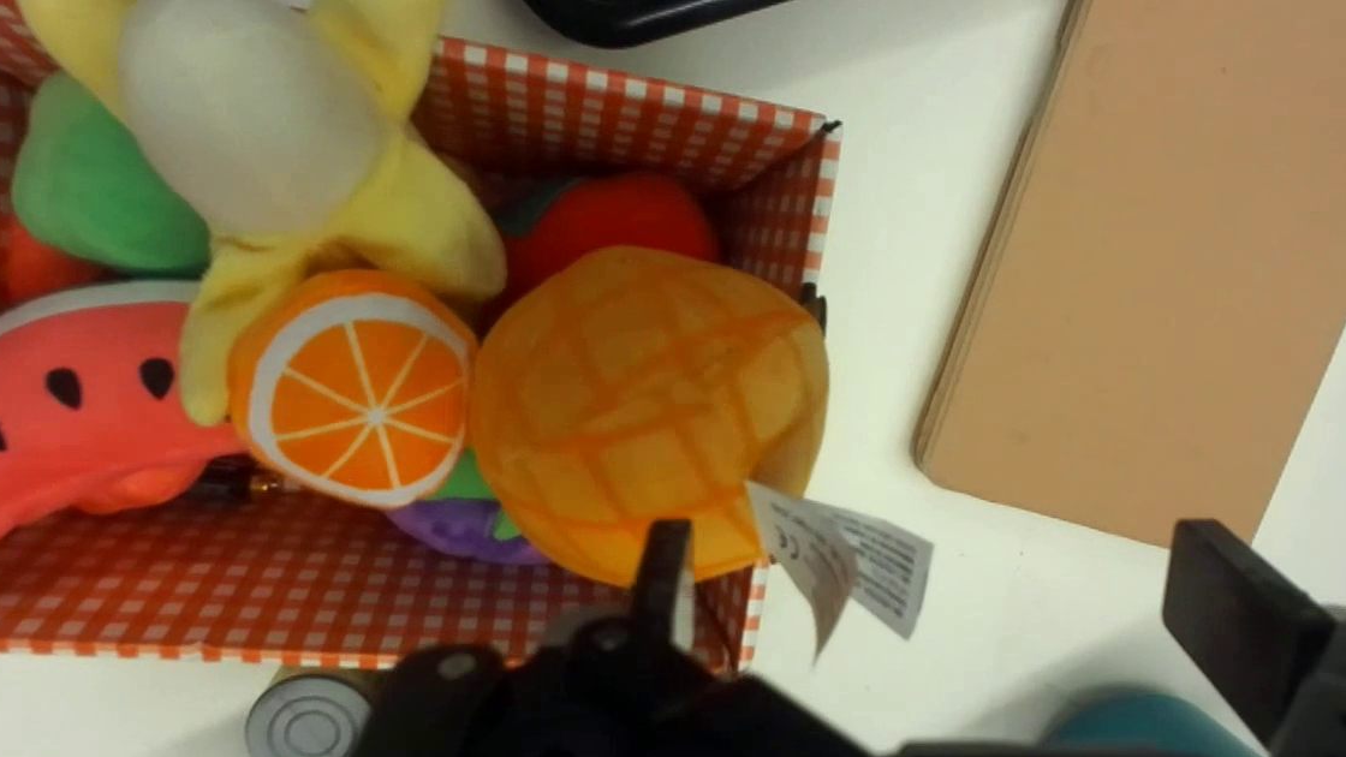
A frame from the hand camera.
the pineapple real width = 3.2 inches
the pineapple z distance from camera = 7.0 inches
